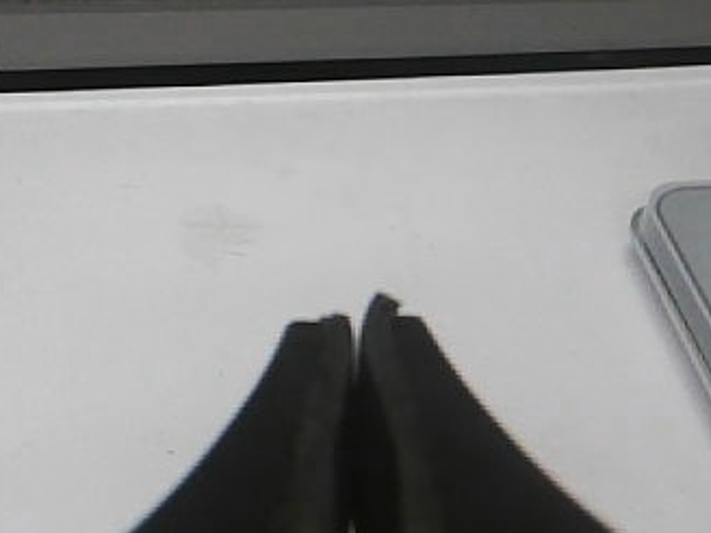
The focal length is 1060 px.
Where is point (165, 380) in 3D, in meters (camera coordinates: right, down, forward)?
(-0.078, 0.046, 0.446)

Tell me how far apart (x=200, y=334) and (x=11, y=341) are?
79mm

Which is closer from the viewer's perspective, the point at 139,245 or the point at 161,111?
the point at 139,245

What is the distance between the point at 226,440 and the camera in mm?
93

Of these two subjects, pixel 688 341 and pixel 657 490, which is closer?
pixel 657 490

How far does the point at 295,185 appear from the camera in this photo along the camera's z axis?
21.48 inches

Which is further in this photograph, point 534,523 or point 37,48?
point 37,48

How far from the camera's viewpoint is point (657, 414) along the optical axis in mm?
444

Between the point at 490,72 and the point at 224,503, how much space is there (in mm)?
588

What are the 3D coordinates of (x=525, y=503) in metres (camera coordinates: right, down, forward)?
(0.012, 0.017, 0.081)

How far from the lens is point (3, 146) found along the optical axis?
1.833 feet

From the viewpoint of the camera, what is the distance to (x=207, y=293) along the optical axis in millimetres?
485

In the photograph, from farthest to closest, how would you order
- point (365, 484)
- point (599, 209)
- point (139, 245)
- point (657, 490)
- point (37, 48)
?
1. point (37, 48)
2. point (599, 209)
3. point (139, 245)
4. point (657, 490)
5. point (365, 484)

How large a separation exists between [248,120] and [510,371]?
22.0cm

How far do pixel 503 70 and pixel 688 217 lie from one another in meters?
0.198

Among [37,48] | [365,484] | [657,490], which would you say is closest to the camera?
[365,484]

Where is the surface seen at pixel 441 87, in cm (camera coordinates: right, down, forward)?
(5.1, -10.5, 62.0)

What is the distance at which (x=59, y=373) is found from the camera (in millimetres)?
446

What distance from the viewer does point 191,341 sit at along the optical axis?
0.463 meters

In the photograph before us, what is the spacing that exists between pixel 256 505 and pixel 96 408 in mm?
368

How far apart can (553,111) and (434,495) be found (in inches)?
21.46

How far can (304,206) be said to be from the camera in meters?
0.533

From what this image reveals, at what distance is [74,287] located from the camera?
1.588ft
